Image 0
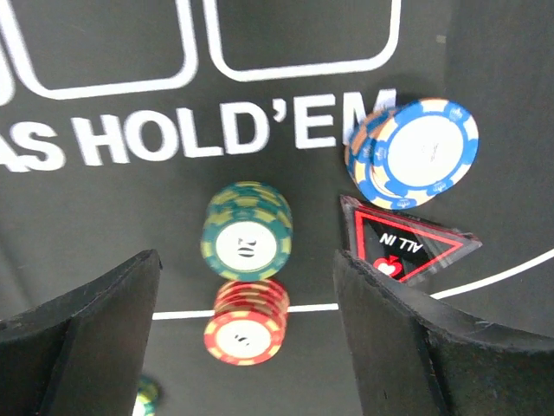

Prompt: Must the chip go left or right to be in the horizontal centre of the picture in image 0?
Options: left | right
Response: left

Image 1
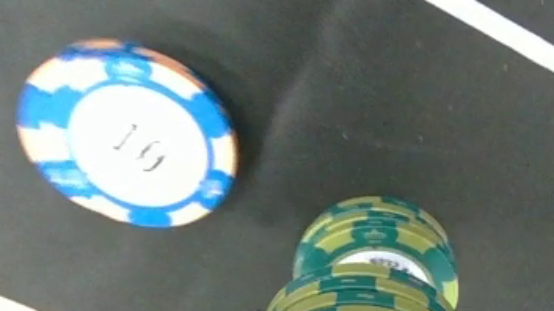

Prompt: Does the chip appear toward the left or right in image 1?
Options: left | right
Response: left

